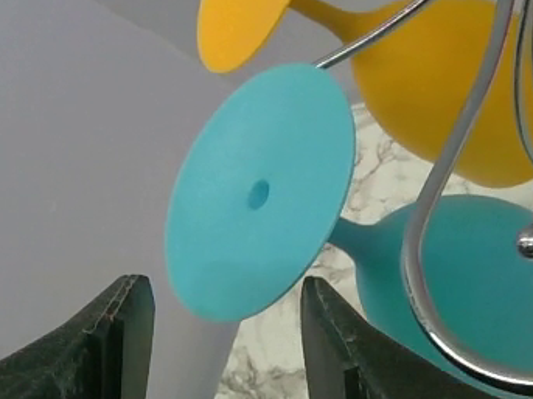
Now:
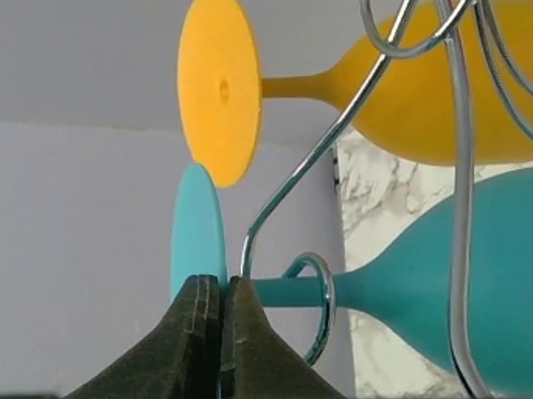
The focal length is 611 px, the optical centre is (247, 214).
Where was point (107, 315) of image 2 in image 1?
[29, 186]
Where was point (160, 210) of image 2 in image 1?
[122, 110]
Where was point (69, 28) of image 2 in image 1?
out of view
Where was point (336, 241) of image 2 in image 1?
hidden
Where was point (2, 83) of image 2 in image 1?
out of view
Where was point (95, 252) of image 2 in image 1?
[42, 121]
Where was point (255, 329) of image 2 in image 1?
on the gripper
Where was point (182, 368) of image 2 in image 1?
on the gripper
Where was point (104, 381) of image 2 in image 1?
on the gripper
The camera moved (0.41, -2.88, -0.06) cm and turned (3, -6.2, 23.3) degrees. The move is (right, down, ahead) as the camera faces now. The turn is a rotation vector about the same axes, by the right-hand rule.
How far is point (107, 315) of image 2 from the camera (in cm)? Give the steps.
In image 1: (29, 186)
Lens distortion: small
Without the rotation = (29, 186) rotated by (-3, 6.2, -23.3) degrees = (112, 290)
Shift in y = 290 - 315 = -25 px
Pixels from centre = 290 - 214 = 76 px
Depth = (focal length · move down - pixels from centre · move ahead) / shift = (611 · (-2.88) - 76 · (-0.06)) / (-25) = (-1759.68 - (-4.56)) / (-25) = -1755.12 / (-25) = 70.2 cm
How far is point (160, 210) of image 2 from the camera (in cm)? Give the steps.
In image 1: (122, 110)
Lens distortion: small
Without the rotation = (122, 110) rotated by (-3, 6.2, -23.3) degrees = (165, 187)
Shift in y = 187 - 210 = -23 px
Pixels from centre = 187 - 214 = -27 px
Depth = (focal length · move down - pixels from centre · move ahead) / shift = (611 · (-2.88) - (-27) · (-0.06)) / (-23) = (-1759.68 - 1.62) / (-23) = -1761.3 / (-23) = 76.6 cm
